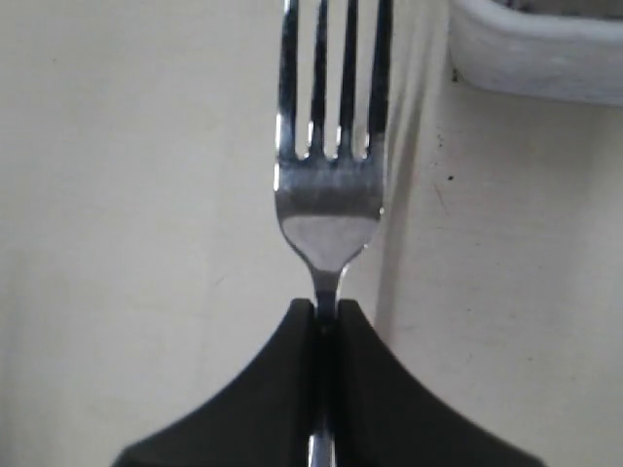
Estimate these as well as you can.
The distance from the camera to point [262, 420] comes out to 2.6in.
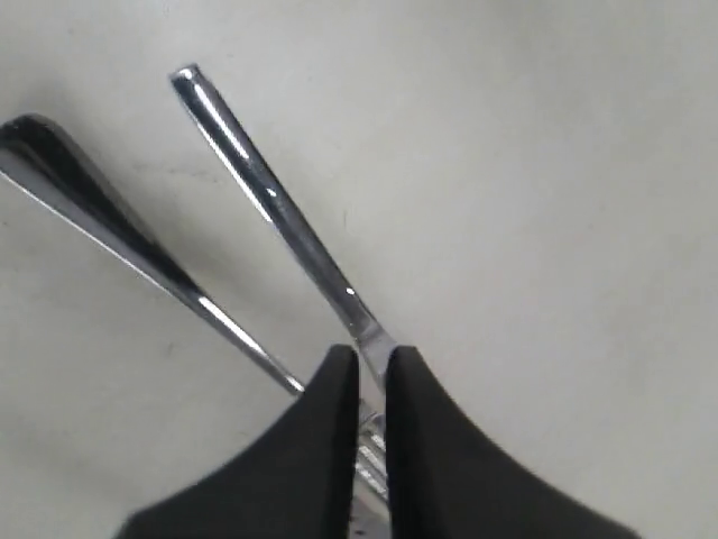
The distance from the camera to point [410, 147] comes out to 7.7in.
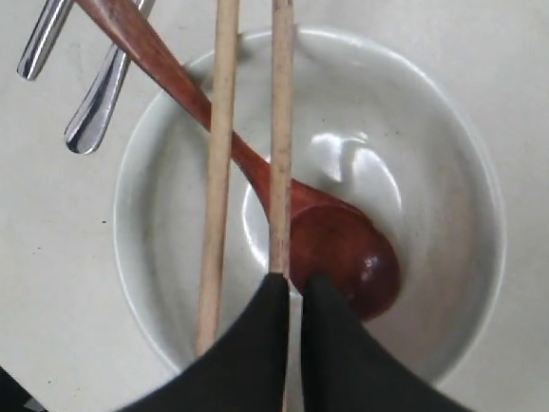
The distance from the camera to point [87, 371] comes out to 9.9in.
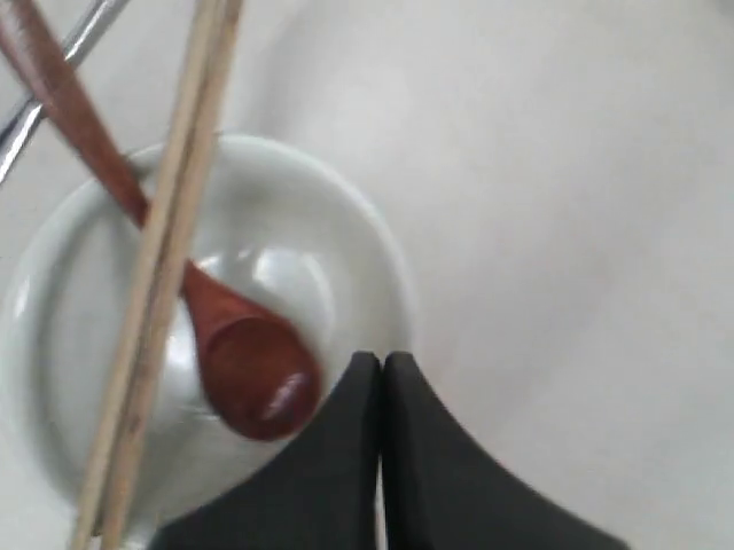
The distance from the camera to point [463, 130] comes out to 8.9in.
